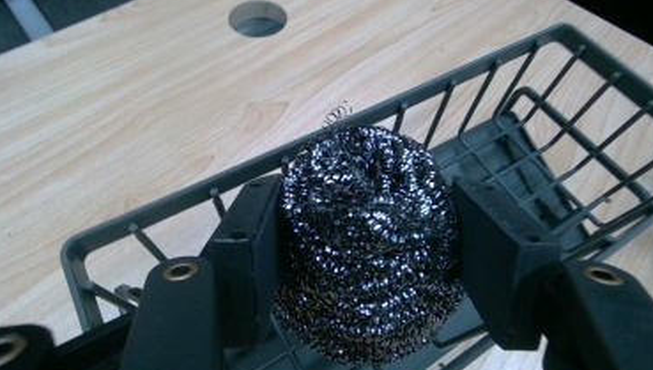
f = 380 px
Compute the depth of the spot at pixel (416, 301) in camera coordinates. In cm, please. 8.7 centimetres
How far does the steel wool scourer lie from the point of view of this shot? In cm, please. 8.7 centimetres
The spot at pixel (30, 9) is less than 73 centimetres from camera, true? no
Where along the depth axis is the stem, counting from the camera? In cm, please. no stem in this image
